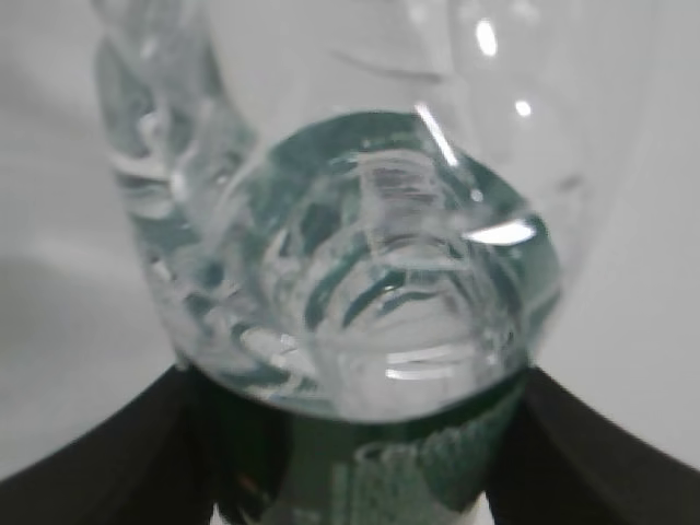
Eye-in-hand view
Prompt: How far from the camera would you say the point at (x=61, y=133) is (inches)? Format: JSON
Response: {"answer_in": 6.4}

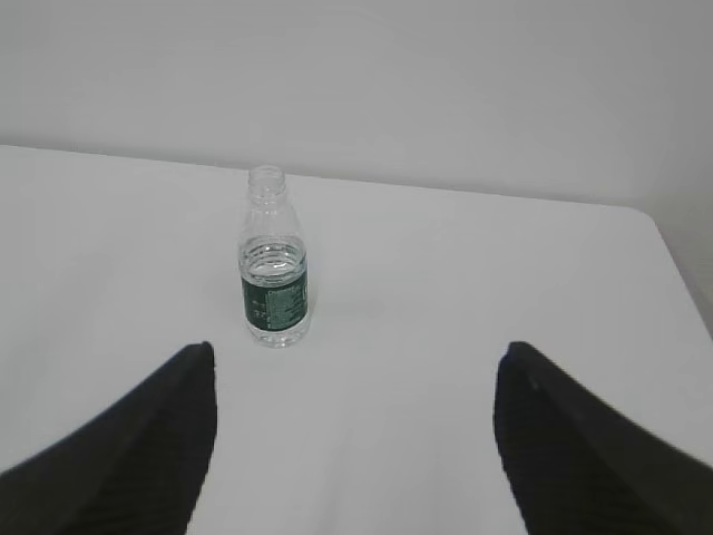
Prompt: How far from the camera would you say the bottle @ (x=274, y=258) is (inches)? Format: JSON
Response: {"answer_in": 18.2}

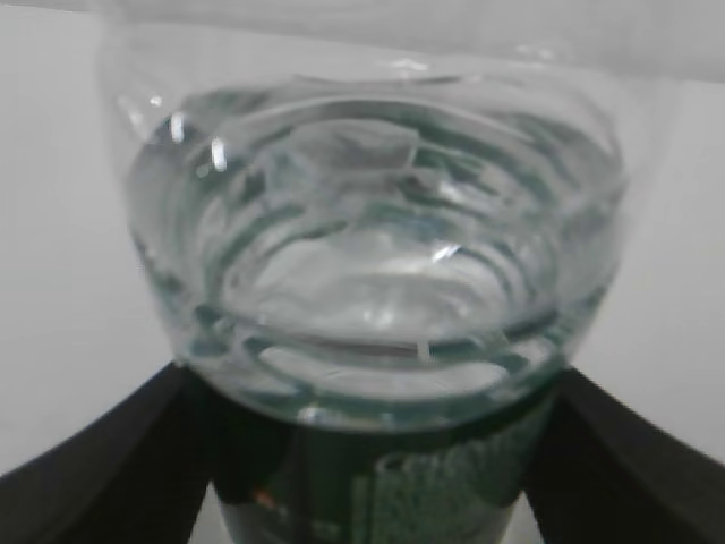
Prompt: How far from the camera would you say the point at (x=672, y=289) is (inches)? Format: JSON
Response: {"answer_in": 7.3}

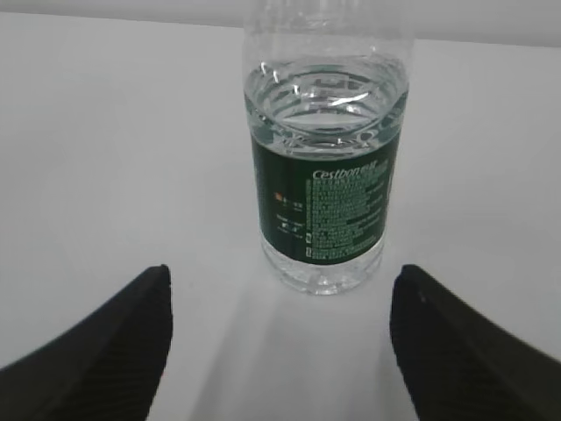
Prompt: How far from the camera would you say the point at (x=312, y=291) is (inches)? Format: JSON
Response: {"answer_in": 7.8}

